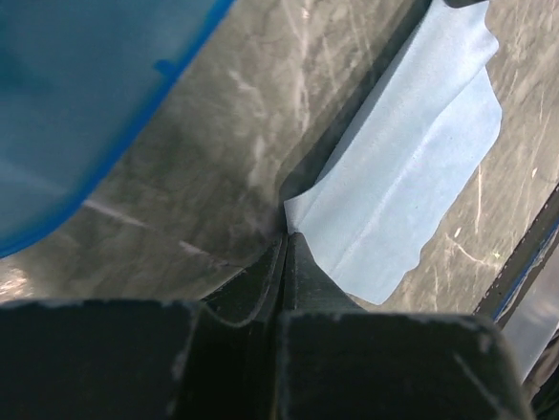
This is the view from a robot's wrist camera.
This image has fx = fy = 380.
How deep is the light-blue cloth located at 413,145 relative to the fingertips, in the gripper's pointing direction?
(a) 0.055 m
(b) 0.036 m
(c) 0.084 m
(a)
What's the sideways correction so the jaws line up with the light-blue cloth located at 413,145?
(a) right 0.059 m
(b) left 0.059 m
(a)
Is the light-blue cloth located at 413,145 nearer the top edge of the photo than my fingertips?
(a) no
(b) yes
(b)
